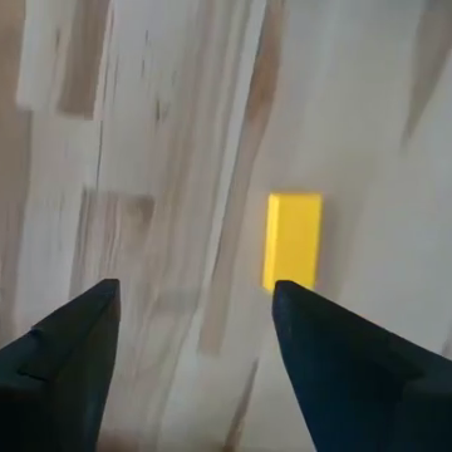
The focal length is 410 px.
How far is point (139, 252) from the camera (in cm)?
25.6
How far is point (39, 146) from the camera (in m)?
0.24
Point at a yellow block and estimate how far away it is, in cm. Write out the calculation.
Location: (293, 239)
Edge pixels: (265, 239), (320, 244)
Apparent size = √((320 − 265)² + (244 − 239)²) = 55 px
Actual size ≈ 3.3 cm
Depth = focal length × actual size / apparent size = 410 × 3.3 / 55 = 24.6 cm
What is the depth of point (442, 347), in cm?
29.0
